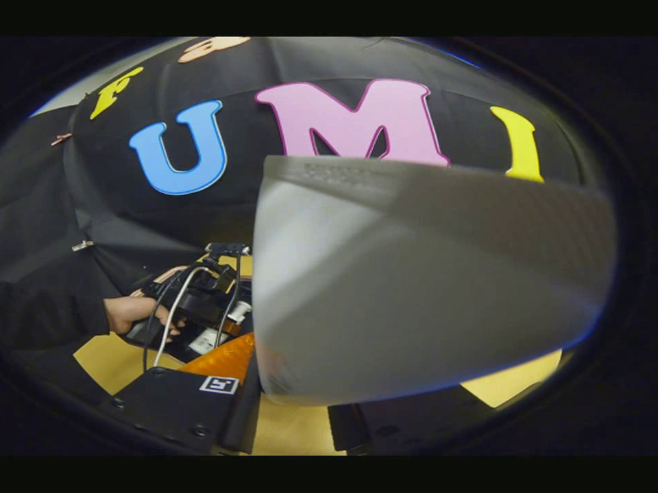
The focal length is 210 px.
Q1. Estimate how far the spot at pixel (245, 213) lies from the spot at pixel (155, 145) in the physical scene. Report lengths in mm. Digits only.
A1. 392

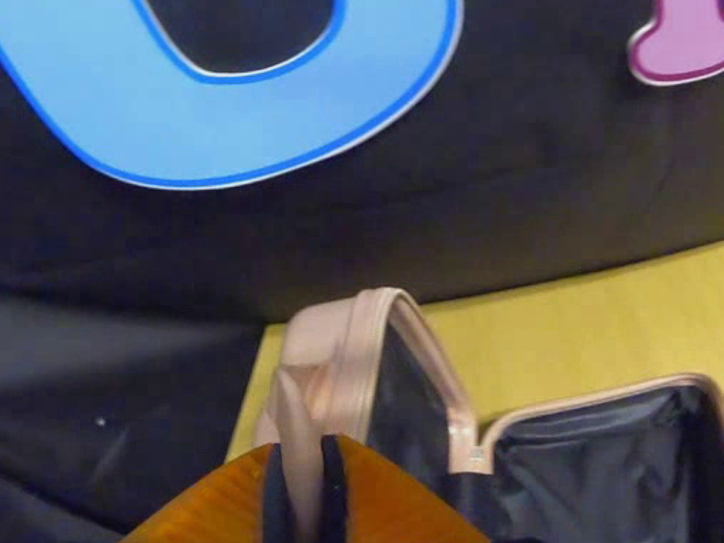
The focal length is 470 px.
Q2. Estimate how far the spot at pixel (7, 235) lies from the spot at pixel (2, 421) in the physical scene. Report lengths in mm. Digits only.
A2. 311

